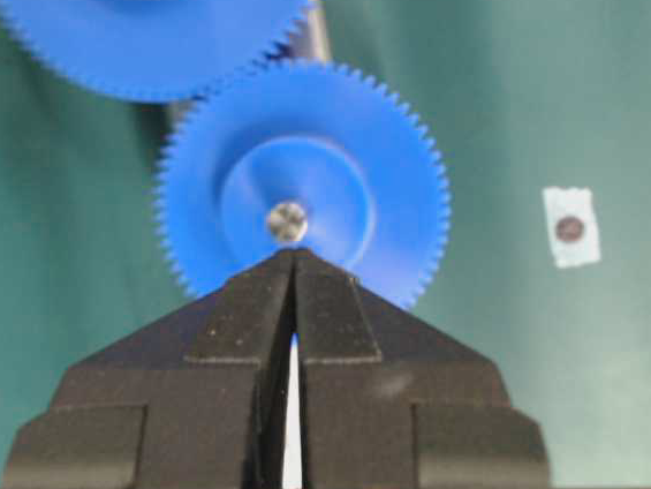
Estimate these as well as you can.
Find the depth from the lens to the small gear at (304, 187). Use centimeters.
23.4cm.
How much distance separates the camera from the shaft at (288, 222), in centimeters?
21.9cm.
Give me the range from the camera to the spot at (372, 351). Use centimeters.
10.2cm.
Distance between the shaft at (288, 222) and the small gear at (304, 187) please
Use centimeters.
1.9cm.
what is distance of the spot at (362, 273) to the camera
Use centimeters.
24.4cm.
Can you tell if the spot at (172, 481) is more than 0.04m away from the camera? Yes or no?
Yes.
